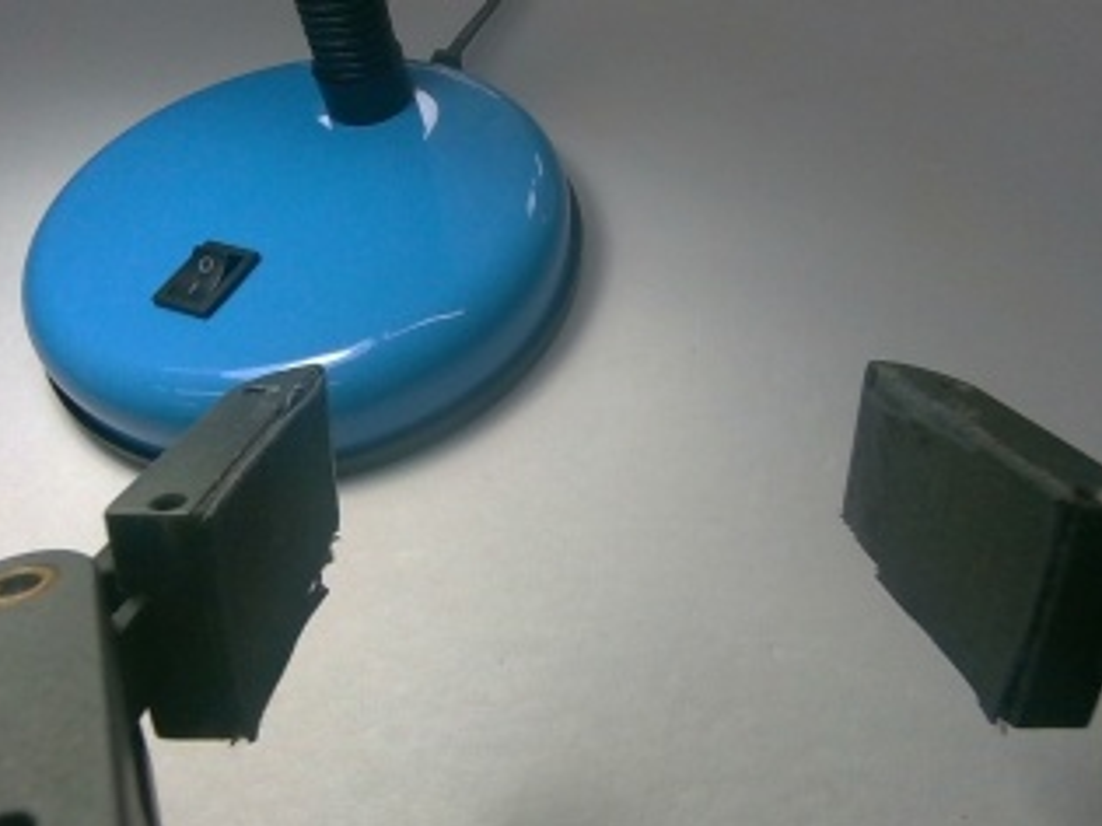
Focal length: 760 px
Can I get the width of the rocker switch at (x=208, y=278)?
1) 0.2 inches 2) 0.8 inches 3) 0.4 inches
2

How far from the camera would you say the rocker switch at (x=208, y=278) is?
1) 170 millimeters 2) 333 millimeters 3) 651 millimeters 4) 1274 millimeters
1

